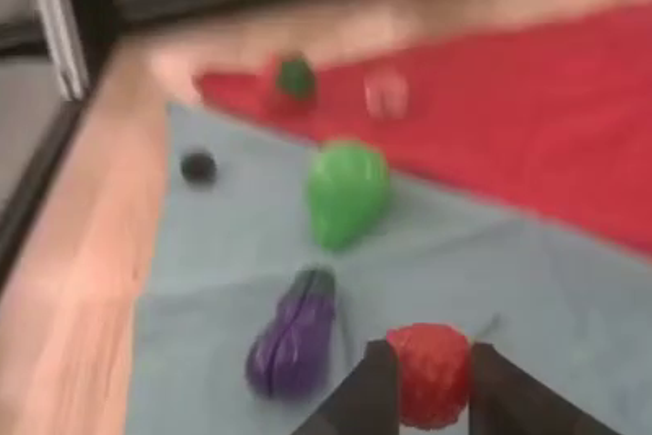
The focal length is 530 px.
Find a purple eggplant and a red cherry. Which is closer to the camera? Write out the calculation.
Purple eggplant: at (286, 364), depth ~ 22.8 cm
Red cherry: at (431, 346), depth ~ 10.1 cm
Depths: 10.1 < 22.8
Closer to the camera: red cherry
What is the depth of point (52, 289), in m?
0.330
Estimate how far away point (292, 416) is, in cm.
24.4
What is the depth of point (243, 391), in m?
0.256
